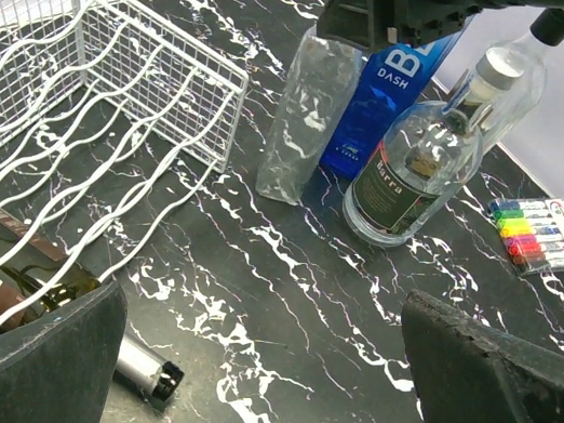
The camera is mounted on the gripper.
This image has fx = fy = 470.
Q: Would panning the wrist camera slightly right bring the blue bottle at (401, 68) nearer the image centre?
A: Yes.
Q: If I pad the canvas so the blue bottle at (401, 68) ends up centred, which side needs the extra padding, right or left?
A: Right.
